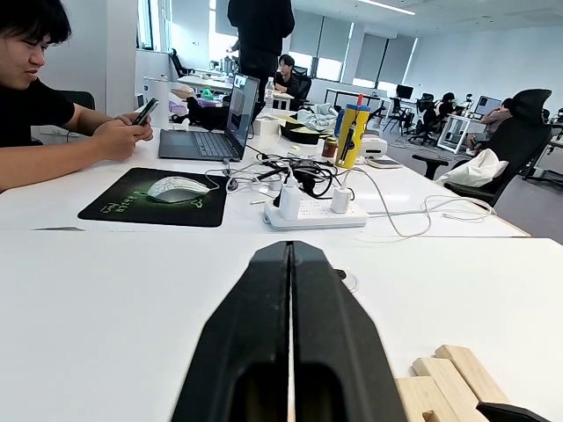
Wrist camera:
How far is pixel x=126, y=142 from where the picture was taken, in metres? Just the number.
0.686
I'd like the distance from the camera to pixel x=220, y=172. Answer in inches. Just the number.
29.6
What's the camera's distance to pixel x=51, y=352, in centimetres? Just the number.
25.6
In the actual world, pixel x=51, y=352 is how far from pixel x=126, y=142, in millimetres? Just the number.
581
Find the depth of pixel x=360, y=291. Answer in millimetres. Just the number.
400
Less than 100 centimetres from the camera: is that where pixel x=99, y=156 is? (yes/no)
yes
